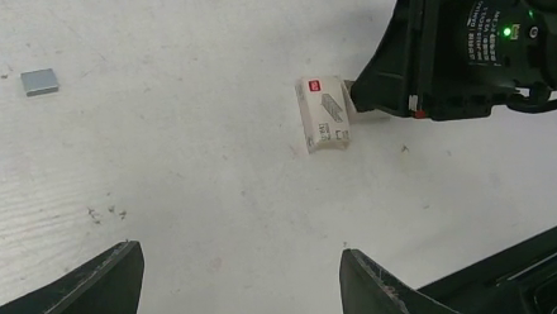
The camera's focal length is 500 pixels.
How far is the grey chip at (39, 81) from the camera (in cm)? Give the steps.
Actual span ≈ 1.9 cm
Edge pixels: (23, 85), (55, 79)
Apparent span = √((55 - 23)² + (85 - 79)²) = 33 px
Depth = focal length · actual span / apparent span = 500 · 1.9 / 33 = 28.8 cm
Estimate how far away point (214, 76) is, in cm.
34.9
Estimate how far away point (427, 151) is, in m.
0.410
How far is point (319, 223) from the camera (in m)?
0.357
